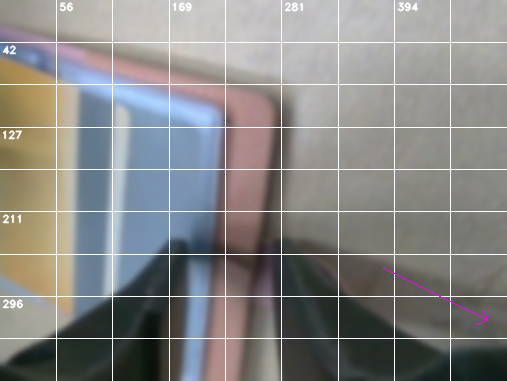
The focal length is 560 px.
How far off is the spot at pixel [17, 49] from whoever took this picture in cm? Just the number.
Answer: 16.5
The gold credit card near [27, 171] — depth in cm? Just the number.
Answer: 18.3
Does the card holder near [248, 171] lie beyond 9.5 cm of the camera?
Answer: Yes.
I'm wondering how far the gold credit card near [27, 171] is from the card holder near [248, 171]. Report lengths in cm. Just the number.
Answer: 8.3
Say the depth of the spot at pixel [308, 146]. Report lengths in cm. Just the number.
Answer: 13.7
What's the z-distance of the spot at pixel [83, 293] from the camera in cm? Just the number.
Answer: 19.5
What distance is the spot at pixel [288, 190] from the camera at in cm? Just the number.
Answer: 14.5
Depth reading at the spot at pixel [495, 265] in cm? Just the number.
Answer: 12.7
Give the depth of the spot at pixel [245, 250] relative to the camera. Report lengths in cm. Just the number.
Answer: 15.3
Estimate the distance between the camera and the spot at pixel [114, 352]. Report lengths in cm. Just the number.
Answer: 7.4
